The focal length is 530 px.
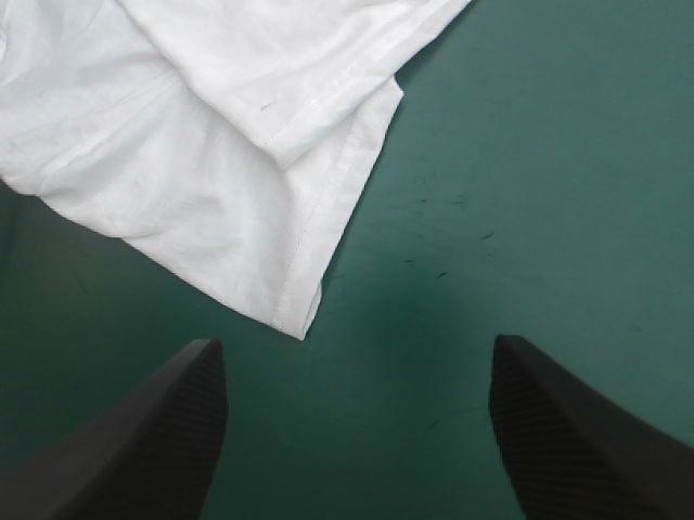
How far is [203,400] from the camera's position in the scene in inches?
4.18

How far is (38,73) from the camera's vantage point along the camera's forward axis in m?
0.321

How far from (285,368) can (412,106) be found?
0.163 metres

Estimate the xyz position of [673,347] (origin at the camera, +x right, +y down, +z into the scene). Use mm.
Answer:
(168, 58, 277)

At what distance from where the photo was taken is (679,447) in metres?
0.075

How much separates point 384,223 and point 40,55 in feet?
0.749

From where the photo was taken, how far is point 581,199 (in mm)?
287

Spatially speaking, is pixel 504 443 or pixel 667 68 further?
pixel 667 68

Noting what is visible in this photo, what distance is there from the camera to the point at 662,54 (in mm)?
288

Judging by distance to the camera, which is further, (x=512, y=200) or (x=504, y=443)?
(x=512, y=200)

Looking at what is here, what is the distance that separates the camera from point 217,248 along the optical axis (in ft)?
0.986

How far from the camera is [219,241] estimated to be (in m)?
0.300

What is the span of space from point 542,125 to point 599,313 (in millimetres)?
105

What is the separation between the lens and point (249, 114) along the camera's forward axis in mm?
299

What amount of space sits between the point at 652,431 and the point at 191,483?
3.12 inches

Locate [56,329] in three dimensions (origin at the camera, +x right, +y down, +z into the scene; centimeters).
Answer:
(-16.7, 5.5, 31.2)

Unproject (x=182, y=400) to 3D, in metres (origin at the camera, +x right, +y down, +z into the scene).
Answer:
(-0.029, 0.029, 0.096)

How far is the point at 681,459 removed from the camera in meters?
0.071

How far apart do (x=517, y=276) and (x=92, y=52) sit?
0.276 metres

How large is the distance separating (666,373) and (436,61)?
0.204 metres
